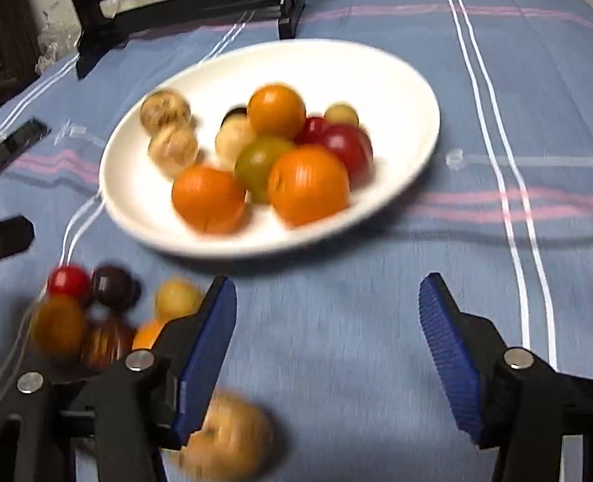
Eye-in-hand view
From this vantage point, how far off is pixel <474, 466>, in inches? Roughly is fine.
5 in
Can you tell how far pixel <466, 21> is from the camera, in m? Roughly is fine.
0.37 m
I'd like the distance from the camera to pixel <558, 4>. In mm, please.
375 mm
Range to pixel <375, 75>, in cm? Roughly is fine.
31 cm
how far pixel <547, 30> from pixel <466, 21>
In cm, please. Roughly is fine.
10 cm
